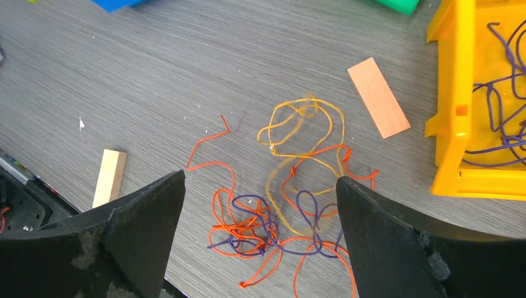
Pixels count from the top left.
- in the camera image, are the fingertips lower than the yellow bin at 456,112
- yes
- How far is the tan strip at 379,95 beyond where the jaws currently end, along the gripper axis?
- about 11.3 centimeters
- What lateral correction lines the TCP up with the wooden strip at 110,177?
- left 18.6 centimeters
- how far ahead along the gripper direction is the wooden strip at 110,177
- about 10.0 centimeters
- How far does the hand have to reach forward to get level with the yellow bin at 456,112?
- about 4.5 centimeters
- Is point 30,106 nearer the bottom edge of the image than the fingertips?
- no
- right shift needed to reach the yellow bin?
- yes
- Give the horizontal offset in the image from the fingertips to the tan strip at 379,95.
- right 10.8 centimeters
